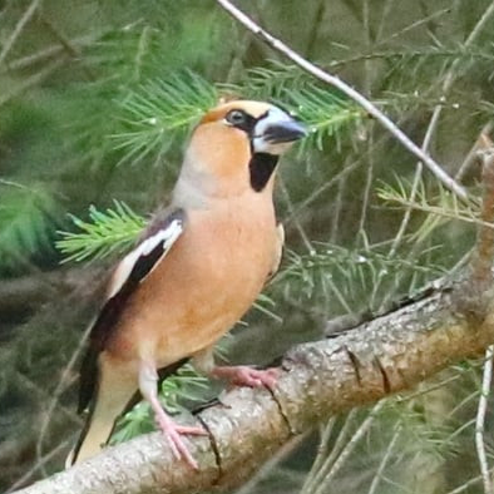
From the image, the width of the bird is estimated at 75 mm.
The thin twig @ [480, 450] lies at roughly 880 mm from the camera.
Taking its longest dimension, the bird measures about 165 mm.
